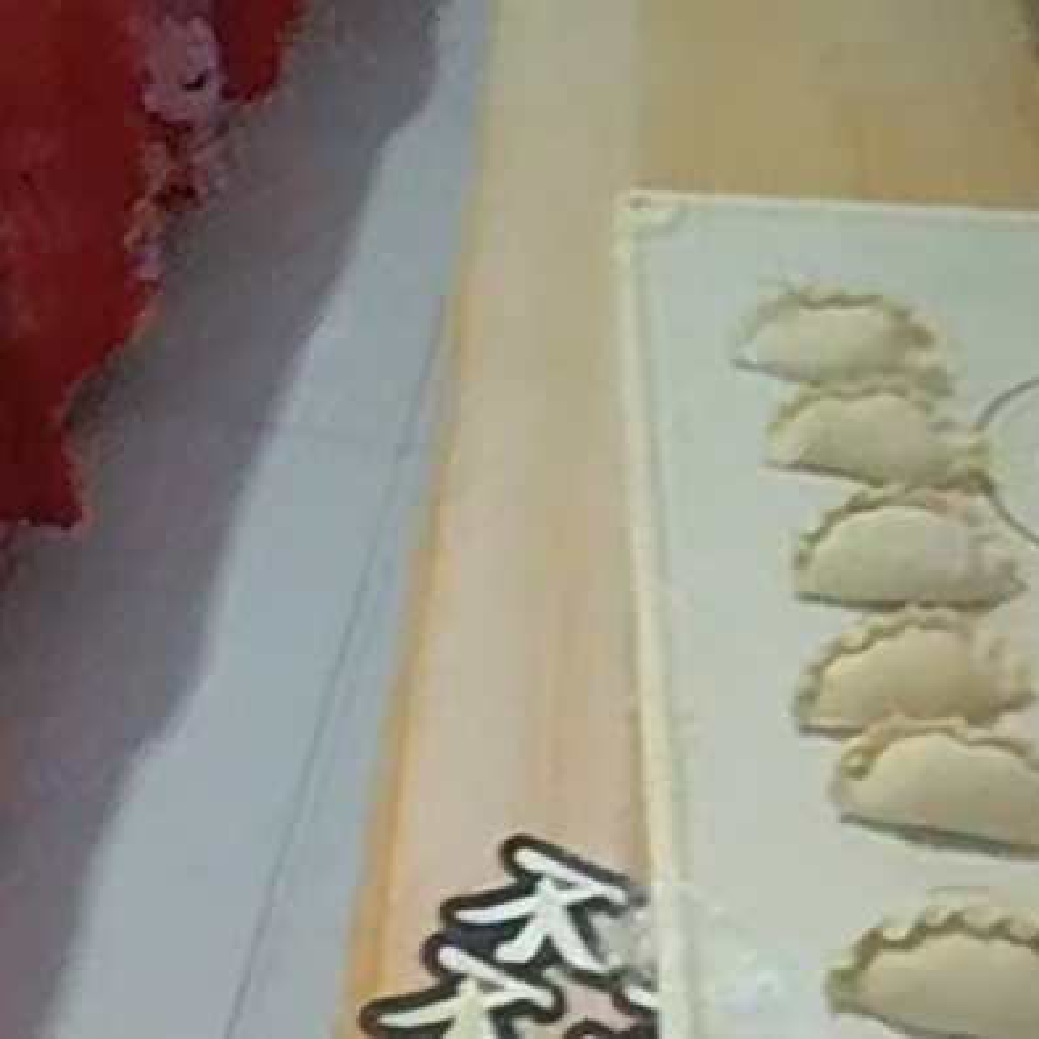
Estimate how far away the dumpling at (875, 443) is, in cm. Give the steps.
Endpoints: (765, 437), (979, 439)
Real size ≈ 6.0 cm
Size in pixels = sqrt((979 - 765)^2 + (439 - 437)^2) = 214 px
Focal length ≈ 1810 px
Distance from the camera = focal length * real size / size in pixels = 1810 * 6.0 / 214 = 50.7 cm
